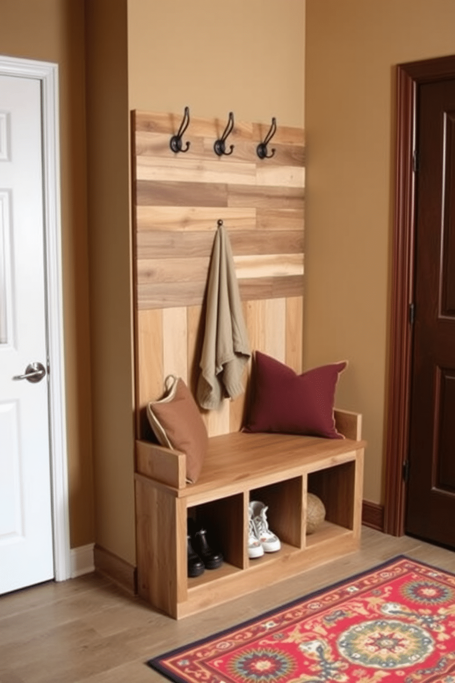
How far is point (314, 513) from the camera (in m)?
3.64
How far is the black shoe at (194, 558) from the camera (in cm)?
324.2
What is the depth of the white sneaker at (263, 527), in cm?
348.2
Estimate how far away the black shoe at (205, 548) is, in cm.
333.2
